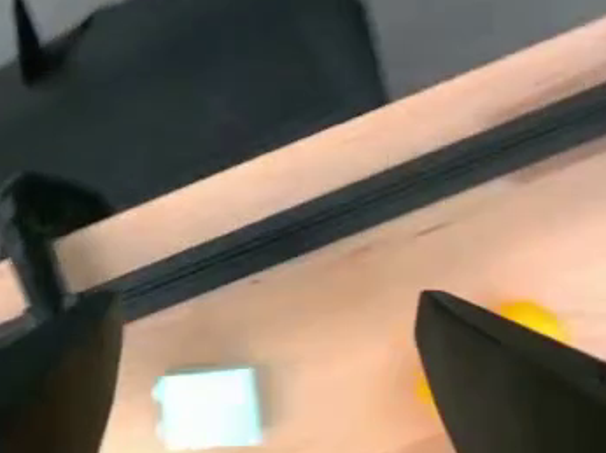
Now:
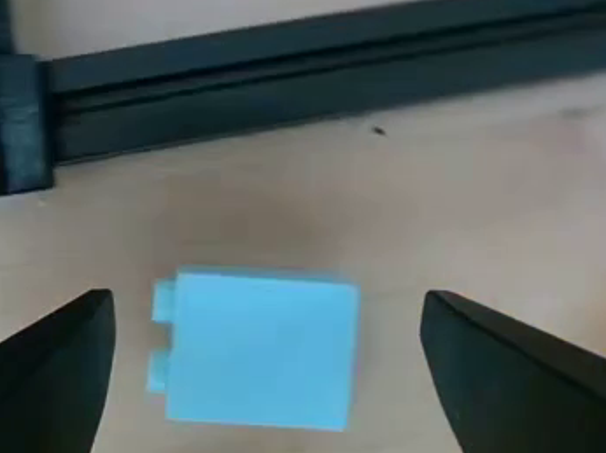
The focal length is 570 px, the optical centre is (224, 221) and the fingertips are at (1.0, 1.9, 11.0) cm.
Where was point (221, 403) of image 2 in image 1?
[188, 438]
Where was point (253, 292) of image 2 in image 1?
[196, 382]
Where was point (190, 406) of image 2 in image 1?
[177, 442]
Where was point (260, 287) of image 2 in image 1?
[199, 379]
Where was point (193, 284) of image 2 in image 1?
[168, 381]
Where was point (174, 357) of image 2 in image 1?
[165, 420]
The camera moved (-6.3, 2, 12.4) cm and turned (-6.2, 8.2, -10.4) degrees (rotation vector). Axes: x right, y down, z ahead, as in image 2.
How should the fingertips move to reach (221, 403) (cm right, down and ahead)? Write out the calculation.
Same point in image 1: (188, 438)
Lens distortion: small
With the camera's turn undone = (188, 438) rotated by (6.2, -8.2, 10.4) degrees = (75, 357)
Shift in x = 75 - 221 = -146 px
Pixels from centre = 75 - 224 = -149 px
Depth = (focal length * move right - pixels from centre * move ahead) / shift = (570 * (-6.3) - (-149) * 12.4) / (-146) = (-3591 - (-1847.6)) / (-146) = -1743.4 / (-146) = 11.9 cm
Right of the camera = (x - centre x) * depth / focal length = (221 - 224) * 11.9 / 570 = -0.1 cm
Down from the camera = (y - centre y) * depth / focal length = (403 - 221) * 11.9 / 570 = 3.8 cm
Offset = (right, down, depth) - fingertips = (-0.1, 3.8, 11.9) - (1.0, 1.9, 11.0) = (-1.1, 1.9, 0.9) cm
Between the fingers? no
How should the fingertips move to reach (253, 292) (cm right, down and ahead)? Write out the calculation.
Same point in image 1: (196, 382)
Lens distortion: small
With the camera's turn undone = (196, 382) rotated by (6.2, -8.2, 10.4) degrees = (92, 305)
Shift in x = 92 - 253 = -161 px
Pixels from centre = 92 - 224 = -132 px
Depth = (focal length * move right - pixels from centre * move ahead) / shift = (570 * (-6.3) - (-132) * 12.4) / (-161) = (-3591 - (-1636.8)) / (-161) = -1954.2 / (-161) = 12.1 cm
Right of the camera = (x - centre x) * depth / focal length = (253 - 224) * 12.1 / 570 = 0.6 cm
Down from the camera = (y - centre y) * depth / focal length = (292 - 221) * 12.1 / 570 = 1.5 cm
Offset = (right, down, depth) - fingertips = (0.6, 1.5, 12.1) - (1.0, 1.9, 11.0) = (-0.4, -0.4, 1.1) cm
Between the fingers? maybe
